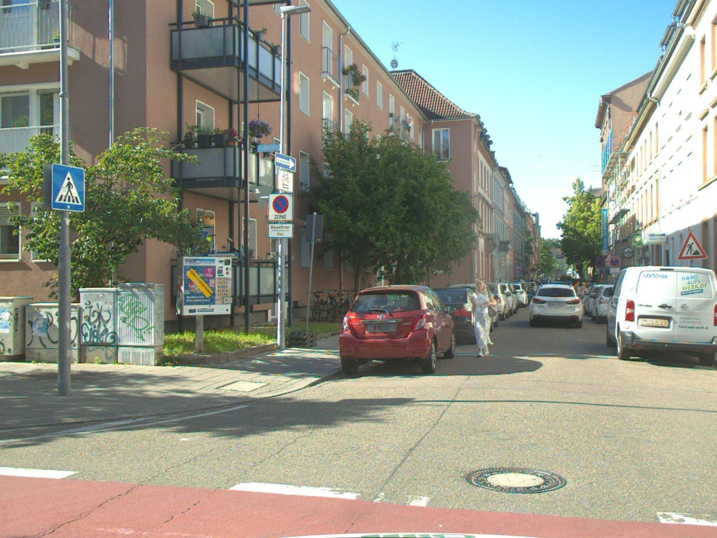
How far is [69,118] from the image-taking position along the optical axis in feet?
58.1

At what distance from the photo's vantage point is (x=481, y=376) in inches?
468

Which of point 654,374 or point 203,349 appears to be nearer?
point 654,374

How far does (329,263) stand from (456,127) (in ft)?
77.5

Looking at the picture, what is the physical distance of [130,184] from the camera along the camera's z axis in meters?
16.5

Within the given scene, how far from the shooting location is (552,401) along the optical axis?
931cm

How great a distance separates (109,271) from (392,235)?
12.0 metres

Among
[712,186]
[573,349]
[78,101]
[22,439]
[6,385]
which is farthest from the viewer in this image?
[712,186]

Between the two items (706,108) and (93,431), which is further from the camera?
(706,108)

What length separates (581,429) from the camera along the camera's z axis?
7.60 metres

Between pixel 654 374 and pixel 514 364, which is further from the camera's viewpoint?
pixel 514 364

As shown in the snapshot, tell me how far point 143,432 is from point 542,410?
4.56 m

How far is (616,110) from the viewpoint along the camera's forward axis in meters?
78.7

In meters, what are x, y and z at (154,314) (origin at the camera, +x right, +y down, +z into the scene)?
(-3.61, 0.78, 12.97)

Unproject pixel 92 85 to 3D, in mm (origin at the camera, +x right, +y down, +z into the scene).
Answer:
(-6416, -4206, 17605)

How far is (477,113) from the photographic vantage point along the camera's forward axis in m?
55.8

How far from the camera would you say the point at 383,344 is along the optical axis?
12.4 m

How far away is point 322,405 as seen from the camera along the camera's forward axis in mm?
9515

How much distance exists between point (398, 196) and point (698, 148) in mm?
13405

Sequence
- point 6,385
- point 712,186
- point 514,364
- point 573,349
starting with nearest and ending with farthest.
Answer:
point 6,385 < point 514,364 < point 573,349 < point 712,186

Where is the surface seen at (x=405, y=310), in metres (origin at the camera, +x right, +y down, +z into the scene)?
(0.82, 0.68, 12.59)

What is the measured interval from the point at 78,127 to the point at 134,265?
354cm

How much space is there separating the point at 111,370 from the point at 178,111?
8.17 metres
